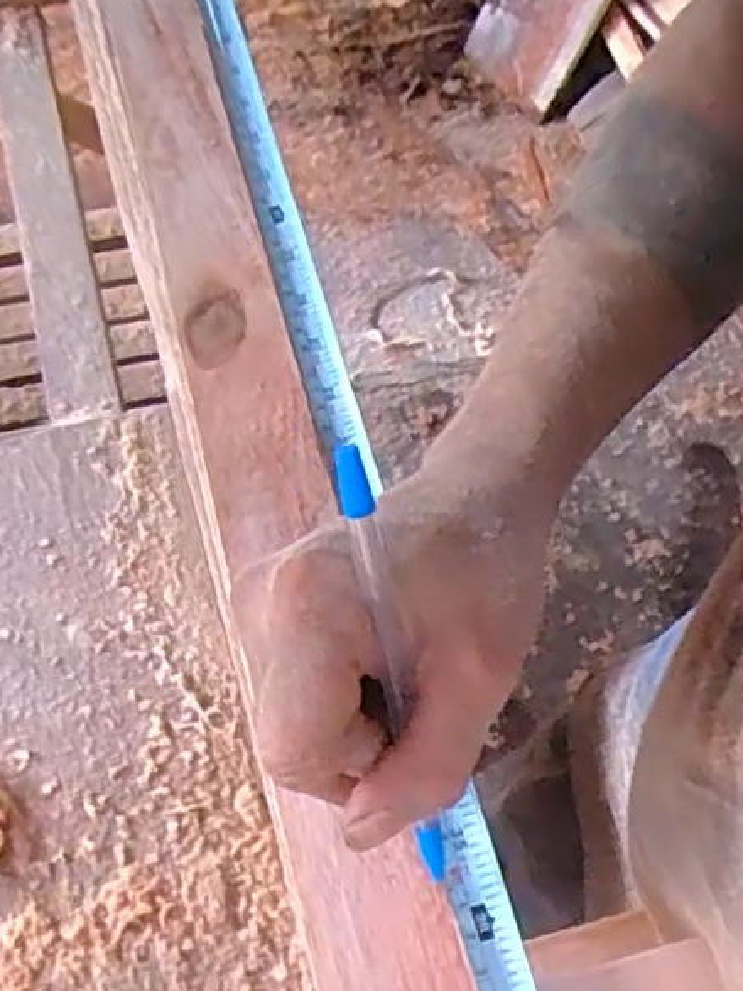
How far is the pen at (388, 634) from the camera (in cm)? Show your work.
Opposite edges: (343, 441), (432, 878)
Physical span across the line of sight ≈ 12.1 cm
Span in the image = √((432 − 343)² + (878 − 441)²) = 446 px
Focal length ≈ 970 px
Distance = focal length × physical span / span in the image = 970 × 12.1 / 446 = 26.3 cm
